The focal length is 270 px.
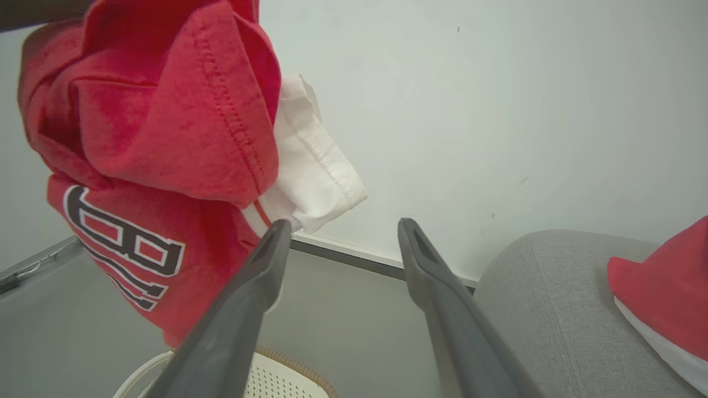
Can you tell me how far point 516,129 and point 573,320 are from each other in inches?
13.55

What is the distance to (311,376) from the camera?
1.331ft

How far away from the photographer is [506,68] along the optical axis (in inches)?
17.52

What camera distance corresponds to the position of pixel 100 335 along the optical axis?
0.582 m

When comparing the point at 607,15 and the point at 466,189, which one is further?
the point at 466,189

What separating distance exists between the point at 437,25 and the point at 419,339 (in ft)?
2.052

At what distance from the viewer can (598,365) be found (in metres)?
0.233

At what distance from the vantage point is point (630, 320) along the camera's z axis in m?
0.252

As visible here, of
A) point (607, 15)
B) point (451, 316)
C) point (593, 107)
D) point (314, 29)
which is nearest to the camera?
point (451, 316)

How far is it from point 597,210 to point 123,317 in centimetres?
106.0

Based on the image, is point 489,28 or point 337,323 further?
point 337,323

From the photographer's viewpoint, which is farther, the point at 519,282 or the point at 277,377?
the point at 277,377

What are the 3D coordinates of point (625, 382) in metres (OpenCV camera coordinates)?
(0.230, 0.140, 0.213)

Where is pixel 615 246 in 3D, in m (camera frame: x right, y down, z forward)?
(0.358, 0.039, 0.357)

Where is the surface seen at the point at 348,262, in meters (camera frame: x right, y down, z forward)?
(-0.020, 0.125, 0.779)

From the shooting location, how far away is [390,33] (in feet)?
1.573

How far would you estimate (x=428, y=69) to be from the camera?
0.485 m

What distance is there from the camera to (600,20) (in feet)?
1.219

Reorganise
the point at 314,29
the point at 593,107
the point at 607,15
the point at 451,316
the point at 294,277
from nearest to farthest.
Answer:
the point at 451,316, the point at 607,15, the point at 593,107, the point at 314,29, the point at 294,277

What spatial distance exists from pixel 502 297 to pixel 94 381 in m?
0.777

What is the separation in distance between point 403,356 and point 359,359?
3.73 inches

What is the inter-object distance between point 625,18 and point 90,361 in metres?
1.139

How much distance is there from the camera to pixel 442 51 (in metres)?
0.465
